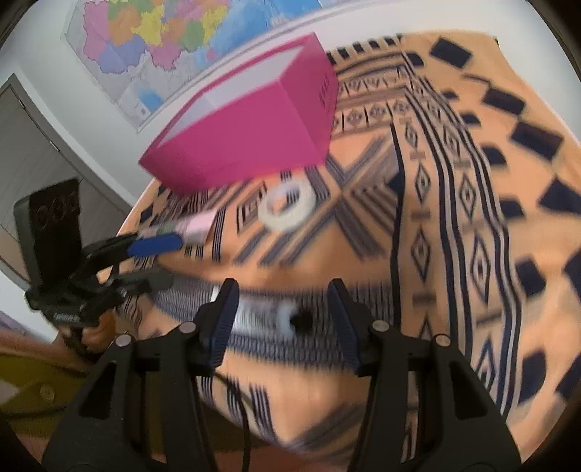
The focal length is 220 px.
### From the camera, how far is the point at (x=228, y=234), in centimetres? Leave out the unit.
24.0

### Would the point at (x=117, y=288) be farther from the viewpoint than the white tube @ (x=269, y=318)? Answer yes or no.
no

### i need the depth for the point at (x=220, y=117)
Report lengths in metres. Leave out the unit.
0.201

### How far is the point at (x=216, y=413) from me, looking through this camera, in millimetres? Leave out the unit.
124

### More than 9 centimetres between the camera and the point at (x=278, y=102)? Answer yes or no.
yes

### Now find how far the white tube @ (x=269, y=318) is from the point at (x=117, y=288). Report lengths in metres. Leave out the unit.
0.113

